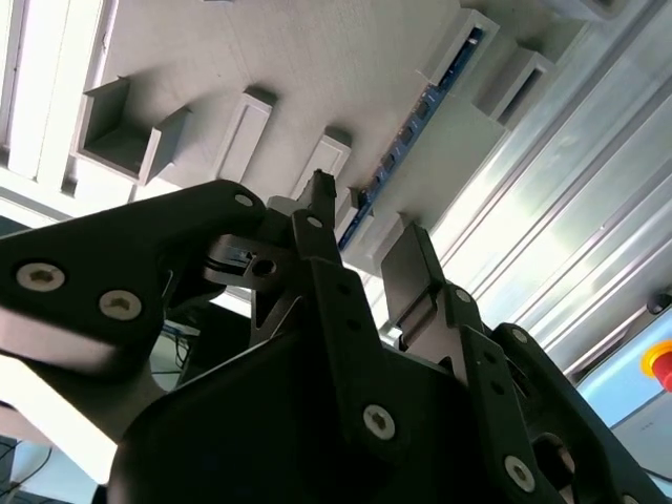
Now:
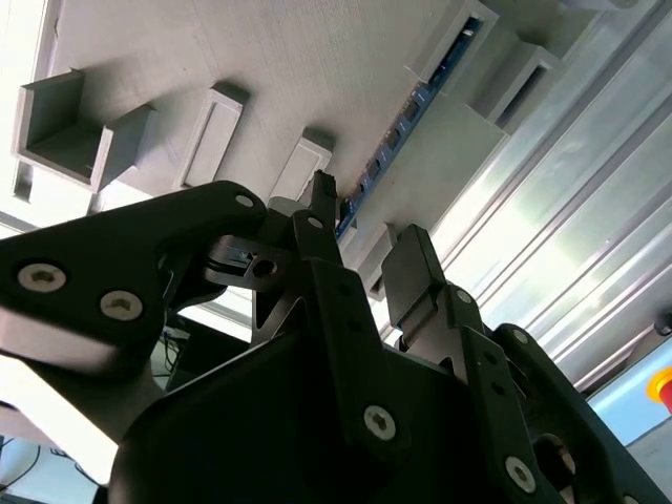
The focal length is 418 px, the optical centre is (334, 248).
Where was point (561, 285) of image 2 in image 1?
[559, 269]
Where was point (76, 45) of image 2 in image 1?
[123, 56]
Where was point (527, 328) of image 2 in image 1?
[529, 310]
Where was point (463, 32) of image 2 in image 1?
[468, 40]
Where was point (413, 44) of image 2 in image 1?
[423, 51]
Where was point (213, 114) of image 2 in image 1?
[245, 116]
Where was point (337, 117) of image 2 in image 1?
[355, 116]
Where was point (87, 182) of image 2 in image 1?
[136, 177]
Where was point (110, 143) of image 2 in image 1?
[158, 142]
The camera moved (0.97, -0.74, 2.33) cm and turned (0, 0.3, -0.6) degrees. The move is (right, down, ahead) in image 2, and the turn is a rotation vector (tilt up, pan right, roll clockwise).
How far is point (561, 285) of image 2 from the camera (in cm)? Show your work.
Match in image 1: (559, 269)
Lens distortion: small
Corrected for the turn = (559, 269) rotated by (0, -0.3, 0.6) degrees = (556, 271)
Shift in y = 271 - 285 = -14 px
Pixels from centre = 271 - 248 = 23 px
Depth = (focal length * move down - pixels from centre * move ahead) / shift = (418 * (-0.74) - 23 * 2.33) / (-14) = (-309.32 - 53.59) / (-14) = -362.91 / (-14) = 25.9 cm
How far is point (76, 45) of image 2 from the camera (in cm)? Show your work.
Match in image 1: (123, 56)
Lens distortion: small
Corrected for the turn = (123, 56) rotated by (0, -0.3, 0.6) degrees = (122, 53)
Shift in x = 122 - 76 = 46 px
Pixels from centre = 122 - 334 = -212 px
Depth = (focal length * move right - pixels from centre * move ahead) / shift = (418 * 0.97 - (-212) * 2.33) / 46 = (405.46 - (-493.96)) / 46 = 899.42 / 46 = 19.6 cm
